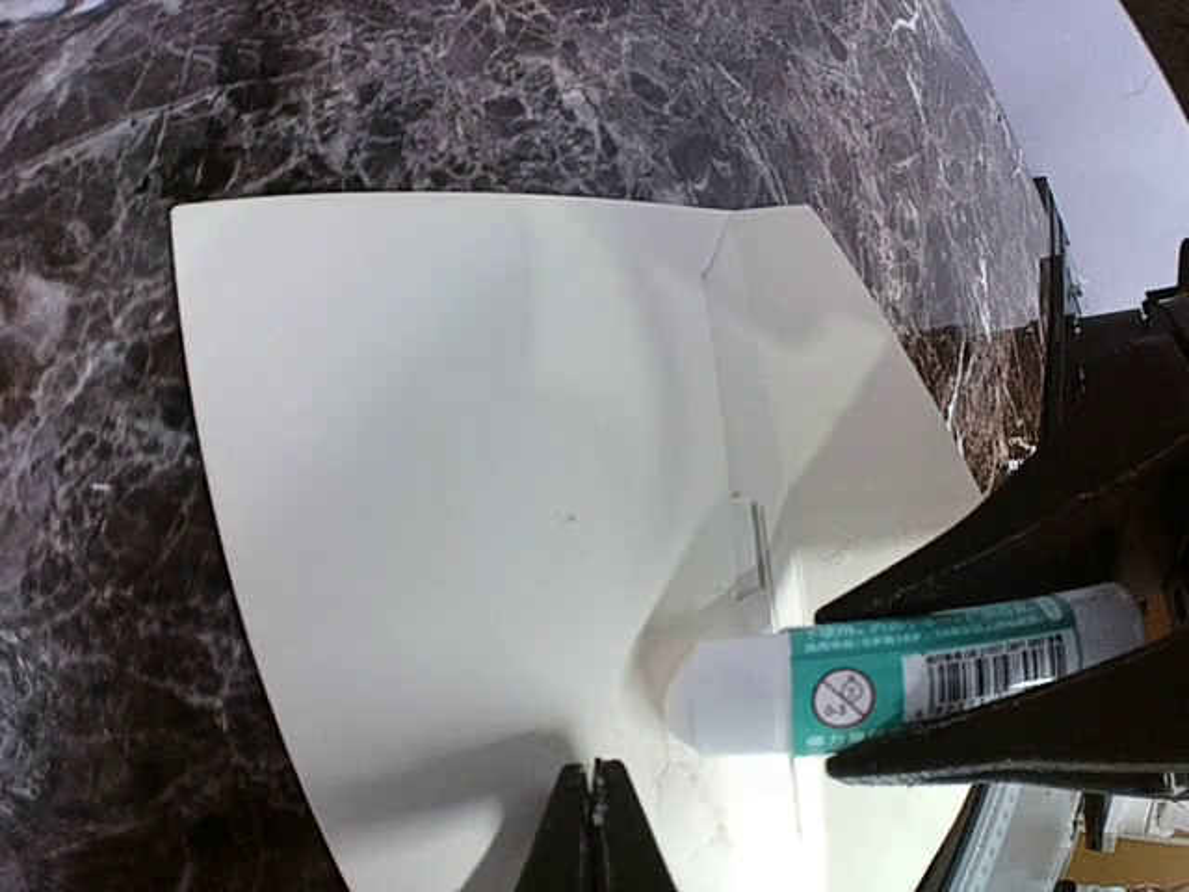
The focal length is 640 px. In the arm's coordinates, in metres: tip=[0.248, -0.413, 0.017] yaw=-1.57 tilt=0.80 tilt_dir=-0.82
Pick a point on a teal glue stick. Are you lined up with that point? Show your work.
Teal glue stick: at (803, 692)
Going straight down, the gripper lands at: (577, 778)
Gap right in the image: about 0.023 m
Gap up in the image: about 0.016 m
Image right, in the arm's axes = (cos(yaw), sin(yaw)) = (cos(-1.57), sin(-1.57)) = (0.001, -1.000)
Image up, in the arm's axes = (-sin(yaw), cos(yaw)) = (1.000, 0.001)
Move = gap right * image right + gap up * image up = 0.023 * (0.001, -1.000) + 0.016 * (1.000, 0.001) = (0.016, -0.023) m
Target = tip + move = (0.248, -0.413) + (0.016, -0.023) = (0.264, -0.436) m
Distance to move = sqrt(0.016^2 + (-0.023)^2) = 0.028 m
Lined up (within 0.02 m)? 0.028 >= 0.02, so no
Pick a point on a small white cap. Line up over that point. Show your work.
Small white cap: at (729, 701)
Going straight down, the gripper lands at: (577, 778)
Gap right in the image: about 0.017 m
Gap up in the image: about 0.014 m
Image right, in the arm's axes = (cos(yaw), sin(yaw)) = (cos(-1.57), sin(-1.57)) = (0.001, -1.000)
Image up, in the arm's axes = (-sin(yaw), cos(yaw)) = (1.000, 0.001)
Move = gap right * image right + gap up * image up = 0.017 * (0.001, -1.000) + 0.014 * (1.000, 0.001) = (0.014, -0.017) m
Target = tip + move = (0.248, -0.413) + (0.014, -0.017) = (0.262, -0.430) m
Distance to move = sqrt(0.014^2 + (-0.017)^2) = 0.022 m
Already lined up (within 0.02 m)? 0.022 >= 0.02, so no
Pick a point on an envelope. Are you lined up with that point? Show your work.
Envelope: at (534, 445)
Going straight down, the gripper lands at: (577, 778)
Gap right in the image: about -0.008 m
Gap up in the image: about 0.055 m
Image right, in the arm's axes = (cos(yaw), sin(yaw)) = (cos(-1.57), sin(-1.57)) = (0.001, -1.000)
Image up, in the arm's axes = (-sin(yaw), cos(yaw)) = (1.000, 0.001)
Move = gap right * image right + gap up * image up = -0.008 * (0.001, -1.000) + 0.055 * (1.000, 0.001) = (0.055, 0.008) m
Target = tip + move = (0.248, -0.413) + (0.055, 0.008) = (0.303, -0.405) m
Distance to move = sqrt(0.055^2 + 0.008^2) = 0.056 m
Lined up (within 0.02 m)? 0.056 >= 0.02, so no
